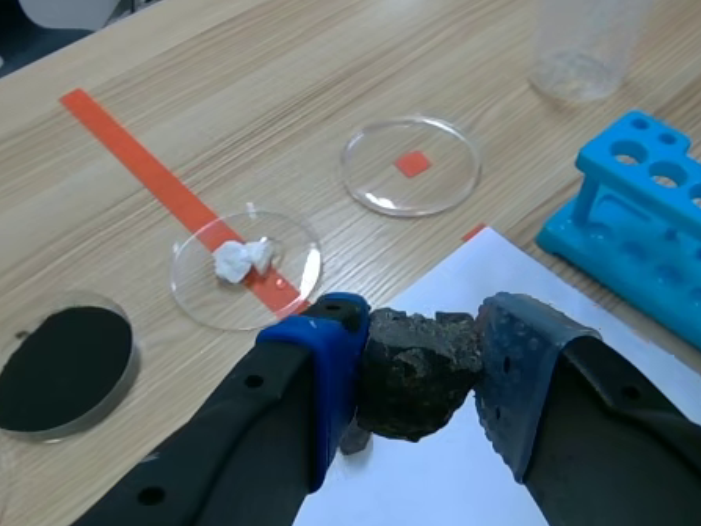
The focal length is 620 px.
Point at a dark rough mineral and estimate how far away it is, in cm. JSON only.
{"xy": [419, 371], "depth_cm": 11.8}
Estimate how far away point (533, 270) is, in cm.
35.4
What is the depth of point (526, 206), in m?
0.38
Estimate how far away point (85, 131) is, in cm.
45.1
